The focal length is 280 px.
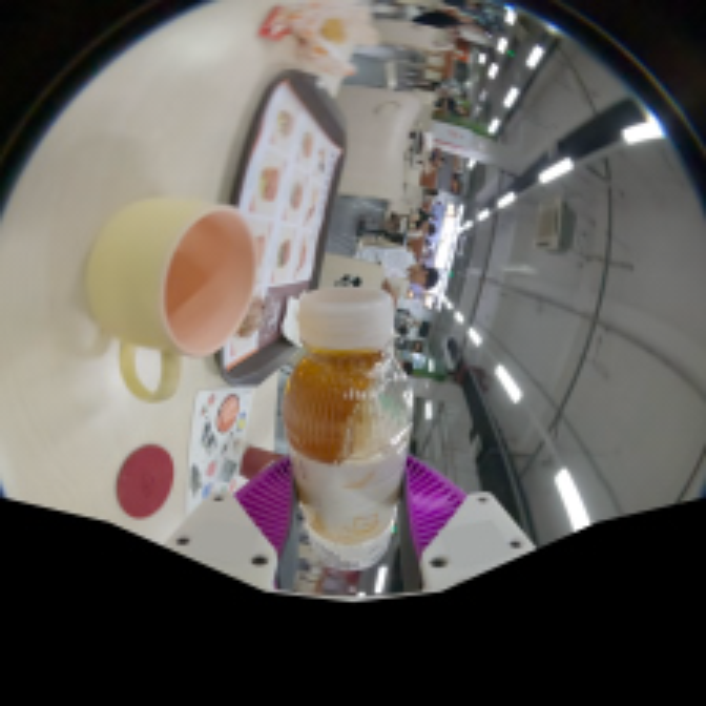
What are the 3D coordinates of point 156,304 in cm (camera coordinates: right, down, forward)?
(-8.7, -2.1, 9.7)

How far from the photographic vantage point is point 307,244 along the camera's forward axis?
44.3 cm

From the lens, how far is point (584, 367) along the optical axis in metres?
2.721

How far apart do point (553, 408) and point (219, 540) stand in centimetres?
455.0

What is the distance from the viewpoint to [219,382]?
309 millimetres

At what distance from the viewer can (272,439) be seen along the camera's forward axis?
55.5cm

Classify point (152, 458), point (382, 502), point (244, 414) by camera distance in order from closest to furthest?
point (382, 502) → point (152, 458) → point (244, 414)

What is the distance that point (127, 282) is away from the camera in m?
0.094

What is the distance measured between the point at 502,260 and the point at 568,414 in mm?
4304

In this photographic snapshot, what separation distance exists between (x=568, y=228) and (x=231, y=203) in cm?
479.3

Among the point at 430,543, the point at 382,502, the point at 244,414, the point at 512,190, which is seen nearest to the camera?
the point at 430,543

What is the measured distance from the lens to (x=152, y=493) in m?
0.195

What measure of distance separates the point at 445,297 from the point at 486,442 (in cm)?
469.2

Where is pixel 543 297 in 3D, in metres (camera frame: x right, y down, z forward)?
(3.399, -0.970, 3.990)

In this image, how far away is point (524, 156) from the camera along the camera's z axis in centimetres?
442.4

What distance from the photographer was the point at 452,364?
7.600m

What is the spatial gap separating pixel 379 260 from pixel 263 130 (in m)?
2.308

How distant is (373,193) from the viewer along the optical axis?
0.604 m

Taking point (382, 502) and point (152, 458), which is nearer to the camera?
point (382, 502)

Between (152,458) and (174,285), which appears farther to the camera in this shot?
(152,458)

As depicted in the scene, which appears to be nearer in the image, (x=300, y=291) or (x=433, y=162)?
(x=300, y=291)

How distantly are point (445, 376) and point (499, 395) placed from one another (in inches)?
84.11

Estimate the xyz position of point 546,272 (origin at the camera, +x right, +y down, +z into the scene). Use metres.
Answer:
(3.493, -1.436, 3.908)
